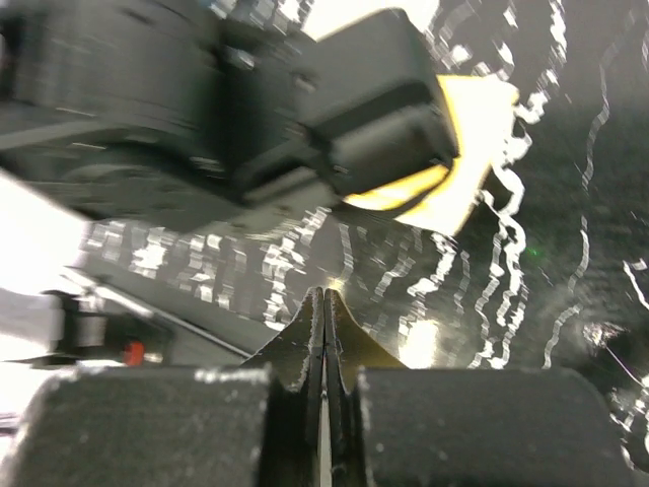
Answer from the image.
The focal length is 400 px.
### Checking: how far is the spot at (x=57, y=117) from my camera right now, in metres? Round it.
Approx. 0.11 meters.

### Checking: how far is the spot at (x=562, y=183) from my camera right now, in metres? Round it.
Approx. 0.29 meters.

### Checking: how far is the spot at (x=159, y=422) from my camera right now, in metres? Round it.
Approx. 0.03 meters.

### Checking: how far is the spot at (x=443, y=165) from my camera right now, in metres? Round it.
Approx. 0.17 meters.

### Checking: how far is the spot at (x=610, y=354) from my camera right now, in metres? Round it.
Approx. 0.25 meters.

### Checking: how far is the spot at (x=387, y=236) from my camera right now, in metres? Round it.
Approx. 0.36 meters.

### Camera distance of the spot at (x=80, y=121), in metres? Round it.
Approx. 0.11 meters.

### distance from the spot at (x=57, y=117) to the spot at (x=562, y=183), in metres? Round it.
Approx. 0.30 meters.

